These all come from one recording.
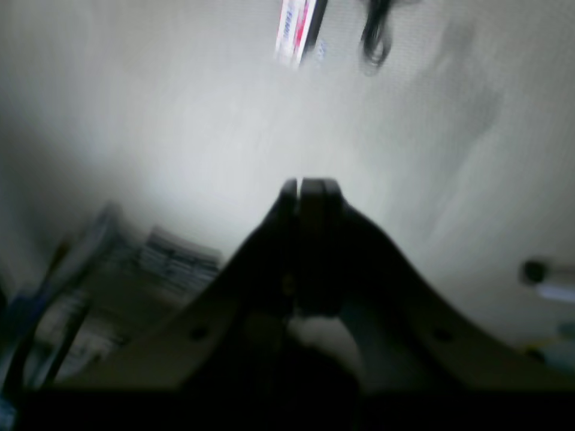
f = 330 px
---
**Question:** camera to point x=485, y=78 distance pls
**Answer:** Approx. 179 millimetres.

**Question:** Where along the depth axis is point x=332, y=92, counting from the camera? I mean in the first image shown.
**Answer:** Approx. 213 millimetres.

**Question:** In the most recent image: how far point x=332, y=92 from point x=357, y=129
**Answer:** Approx. 30 millimetres.

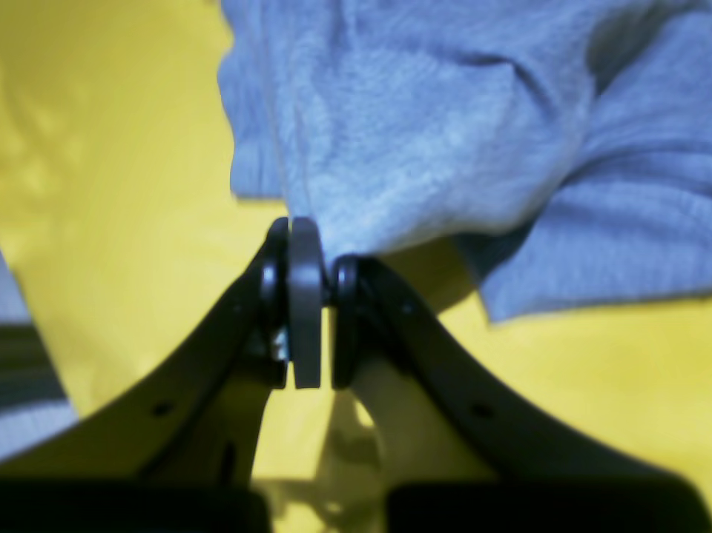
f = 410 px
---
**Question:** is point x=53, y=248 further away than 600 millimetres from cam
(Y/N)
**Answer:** N.

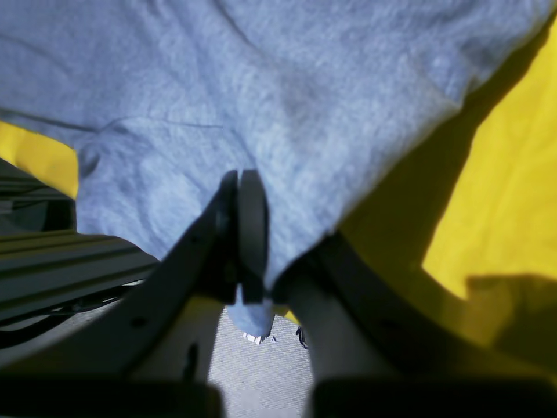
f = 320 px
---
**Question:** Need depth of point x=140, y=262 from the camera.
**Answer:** Approx. 413 millimetres.

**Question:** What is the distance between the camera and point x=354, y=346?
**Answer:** Approx. 63 millimetres.

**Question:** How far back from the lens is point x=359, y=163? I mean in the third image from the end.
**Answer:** Approx. 234 millimetres.

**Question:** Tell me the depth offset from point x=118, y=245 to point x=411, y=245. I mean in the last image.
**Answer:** Approx. -214 millimetres.

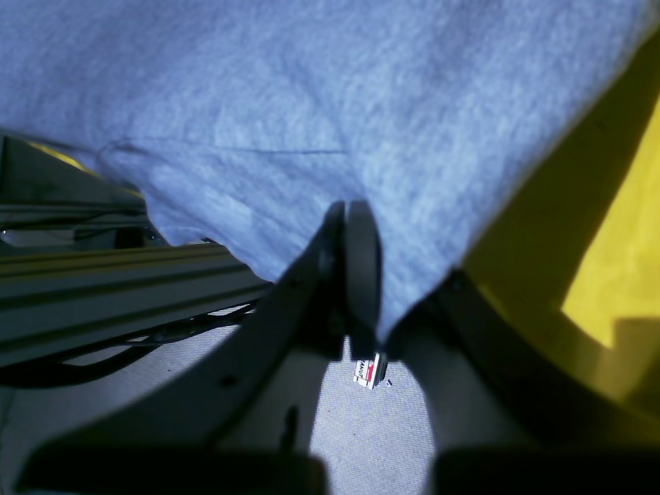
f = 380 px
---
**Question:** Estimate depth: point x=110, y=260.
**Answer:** Approx. 346 millimetres.

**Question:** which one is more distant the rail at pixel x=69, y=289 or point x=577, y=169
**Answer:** The rail at pixel x=69, y=289.

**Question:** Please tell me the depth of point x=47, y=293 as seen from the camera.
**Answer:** Approx. 293 millimetres.

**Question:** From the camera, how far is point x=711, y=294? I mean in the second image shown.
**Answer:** Approx. 207 millimetres.

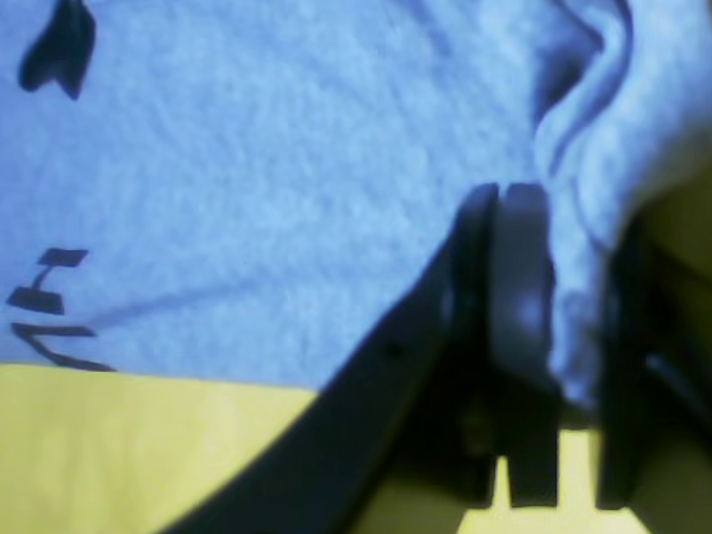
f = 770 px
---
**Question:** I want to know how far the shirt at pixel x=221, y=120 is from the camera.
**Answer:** Approx. 201 millimetres.

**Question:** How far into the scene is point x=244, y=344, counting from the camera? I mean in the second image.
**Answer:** Approx. 72 millimetres.

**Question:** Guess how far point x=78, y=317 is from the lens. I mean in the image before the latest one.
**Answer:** Approx. 313 millimetres.

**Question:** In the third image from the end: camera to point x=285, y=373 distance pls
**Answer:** Approx. 1095 millimetres.

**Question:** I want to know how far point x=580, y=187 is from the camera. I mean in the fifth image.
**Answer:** Approx. 99 millimetres.

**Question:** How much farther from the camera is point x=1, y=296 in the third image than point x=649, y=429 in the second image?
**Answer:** 58 millimetres.

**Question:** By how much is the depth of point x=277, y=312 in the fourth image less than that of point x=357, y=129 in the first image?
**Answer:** 144 millimetres.

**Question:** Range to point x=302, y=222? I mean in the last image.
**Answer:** Approx. 180 millimetres.

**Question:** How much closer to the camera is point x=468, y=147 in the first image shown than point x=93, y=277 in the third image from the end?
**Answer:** 152 millimetres.

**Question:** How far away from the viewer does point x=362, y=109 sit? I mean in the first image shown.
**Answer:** Approx. 212 millimetres.

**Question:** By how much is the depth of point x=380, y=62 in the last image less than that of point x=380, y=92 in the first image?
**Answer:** 44 millimetres.

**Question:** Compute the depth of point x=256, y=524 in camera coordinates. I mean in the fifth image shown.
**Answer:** Approx. 65 millimetres.

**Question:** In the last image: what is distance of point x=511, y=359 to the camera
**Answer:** Approx. 95 millimetres.

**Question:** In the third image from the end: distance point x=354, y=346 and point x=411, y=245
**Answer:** Approx. 119 millimetres.

